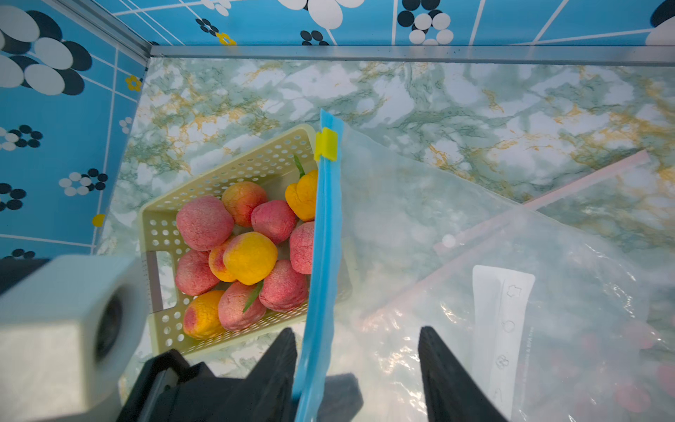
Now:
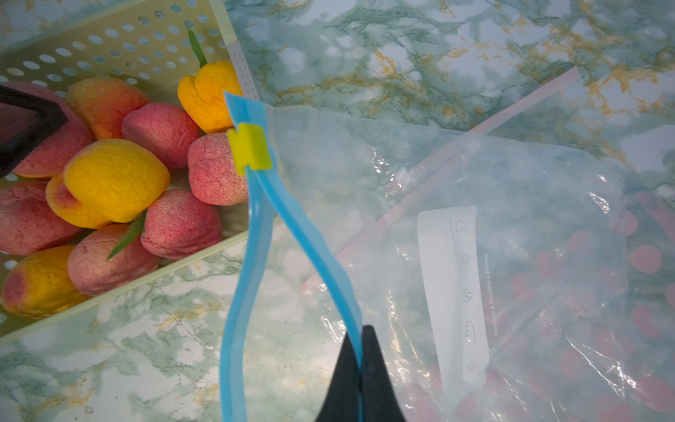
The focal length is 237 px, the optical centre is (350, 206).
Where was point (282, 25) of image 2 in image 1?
[354, 129]
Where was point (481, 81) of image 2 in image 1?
[531, 170]
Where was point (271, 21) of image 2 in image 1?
[346, 126]
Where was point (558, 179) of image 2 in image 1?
[620, 268]
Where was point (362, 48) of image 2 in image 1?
[418, 144]
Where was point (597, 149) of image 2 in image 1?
[670, 239]
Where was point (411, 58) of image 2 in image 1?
[461, 151]
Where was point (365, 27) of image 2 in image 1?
[421, 126]
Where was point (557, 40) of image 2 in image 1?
[617, 128]
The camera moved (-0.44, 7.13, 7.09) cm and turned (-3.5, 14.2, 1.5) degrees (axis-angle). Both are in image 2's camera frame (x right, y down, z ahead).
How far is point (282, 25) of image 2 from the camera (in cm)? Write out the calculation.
Match in image 1: (354, 129)
Lens distortion: small, but non-square pixels can throw off triangulation
Estimated depth ≈ 28.8 cm
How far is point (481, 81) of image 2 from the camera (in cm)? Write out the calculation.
Match in image 1: (531, 170)
Lens distortion: small, but non-square pixels can throw off triangulation
Estimated depth ≈ 28.5 cm
